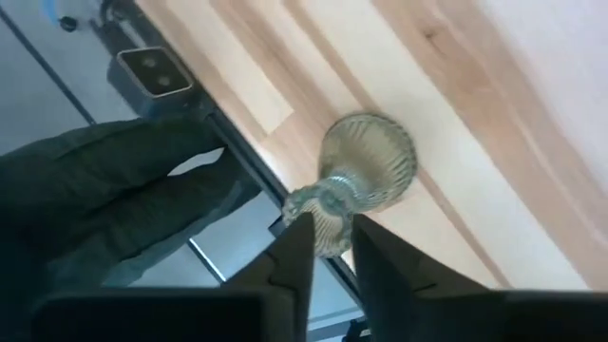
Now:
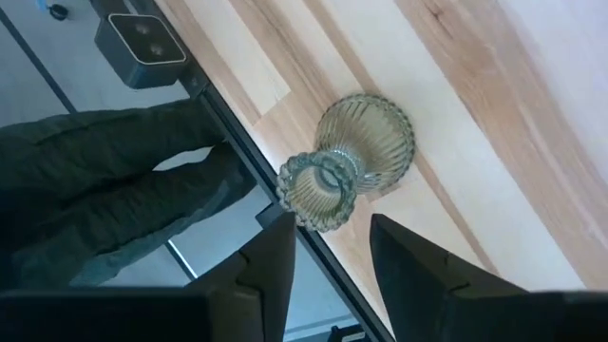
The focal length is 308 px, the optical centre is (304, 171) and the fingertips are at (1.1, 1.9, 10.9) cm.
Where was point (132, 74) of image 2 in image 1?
[143, 107]
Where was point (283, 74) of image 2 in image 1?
[285, 96]
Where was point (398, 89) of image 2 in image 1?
[397, 107]
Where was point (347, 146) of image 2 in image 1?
[350, 168]
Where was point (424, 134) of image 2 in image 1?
[424, 149]
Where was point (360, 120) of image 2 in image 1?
[362, 139]
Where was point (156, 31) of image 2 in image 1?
[162, 62]
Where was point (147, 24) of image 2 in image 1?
[154, 56]
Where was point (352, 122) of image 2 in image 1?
[354, 141]
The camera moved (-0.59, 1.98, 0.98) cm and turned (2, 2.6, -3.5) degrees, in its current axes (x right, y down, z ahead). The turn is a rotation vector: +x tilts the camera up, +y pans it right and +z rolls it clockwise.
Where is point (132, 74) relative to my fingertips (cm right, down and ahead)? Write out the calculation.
Same point in image 1: (143, 107)
Lens distortion: small
Corrected for the turn = (143, 107) rotated by (-2, -2.6, 3.5) degrees = (130, 106)
Disparity in y = 106 - 74 = 32 px
Pixels from centre = 106 - 171 = -65 px
Depth = (focal length × move down - pixels from centre × move ahead) / disparity = (308 × 1.98 - (-65) × 0.98) / 32 = (609.84 - (-63.7)) / 32 = 673.54 / 32 = 21.0 cm
Right of the camera = (x - centre x) × depth / focal length = (132 - 304) × 21.0 / 308 = -11.7 cm
Down from the camera = (y - centre y) × depth / focal length = (74 - 171) × 21.0 / 308 = -6.6 cm
From the fingertips = (right, down, depth) - fingertips = (-11.7, -6.6, 21.0) - (1.1, 1.9, 10.9) = (-12.8, -8.5, 10.1) cm
Between the fingers? no
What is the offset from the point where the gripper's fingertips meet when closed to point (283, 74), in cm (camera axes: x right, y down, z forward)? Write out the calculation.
Same point in image 1: (285, 96)
Lens distortion: small
Corrected for the turn = (285, 96) rotated by (-2, -2.6, 3.5) degrees = (275, 106)
Disparity in y = 106 - 74 = 32 px
Pixels from centre = 106 - 171 = -65 px
Depth = (focal length × move down - pixels from centre × move ahead) / disparity = (308 × 1.98 - (-65) × 0.98) / 32 = (609.84 - (-63.7)) / 32 = 673.54 / 32 = 21.0 cm
Right of the camera = (x - centre x) × depth / focal length = (283 - 304) × 21.0 / 308 = -1.4 cm
Down from the camera = (y - centre y) × depth / focal length = (74 - 171) × 21.0 / 308 = -6.6 cm
From the fingertips = (right, down, depth) - fingertips = (-1.4, -6.6, 21.0) - (1.1, 1.9, 10.9) = (-2.5, -8.5, 10.1) cm
Between the fingers? no
